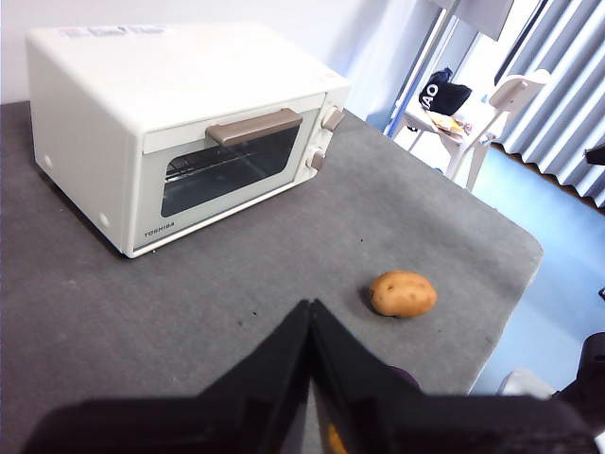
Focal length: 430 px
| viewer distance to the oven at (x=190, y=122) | 43 centimeters. |
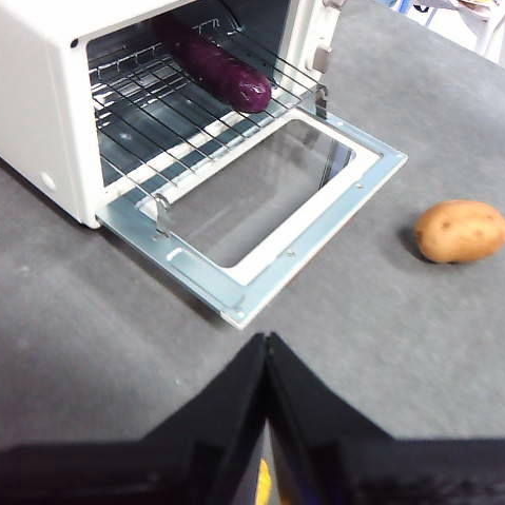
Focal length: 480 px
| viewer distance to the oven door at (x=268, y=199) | 51 centimeters. |
